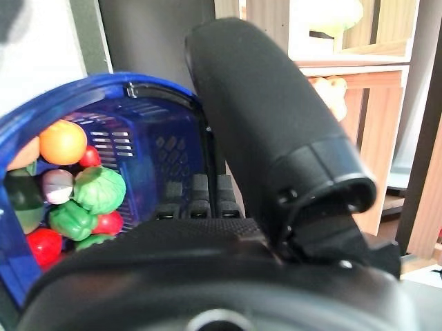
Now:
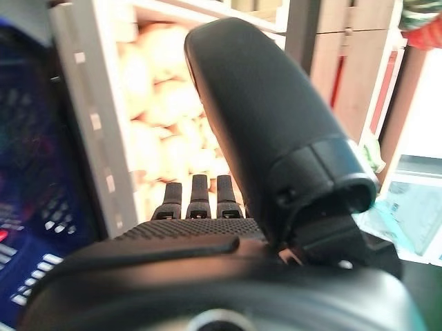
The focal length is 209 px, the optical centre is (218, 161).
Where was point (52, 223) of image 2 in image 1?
hidden
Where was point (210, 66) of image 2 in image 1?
on the gripper
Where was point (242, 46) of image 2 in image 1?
on the gripper
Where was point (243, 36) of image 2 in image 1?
on the gripper
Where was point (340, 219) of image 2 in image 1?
on the gripper
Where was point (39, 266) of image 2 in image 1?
hidden
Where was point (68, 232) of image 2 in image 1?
hidden
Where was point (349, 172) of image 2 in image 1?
on the gripper
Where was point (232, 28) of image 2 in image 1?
on the gripper
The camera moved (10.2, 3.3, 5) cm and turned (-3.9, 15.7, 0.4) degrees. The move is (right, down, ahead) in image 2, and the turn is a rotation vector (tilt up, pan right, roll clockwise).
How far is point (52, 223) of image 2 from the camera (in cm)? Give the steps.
In image 1: hidden, so can't triangulate
Estimated depth: about 39.7 cm
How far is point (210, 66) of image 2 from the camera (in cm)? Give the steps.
In image 1: it moves with the camera, so can't triangulate
Estimated depth: about 7.4 cm
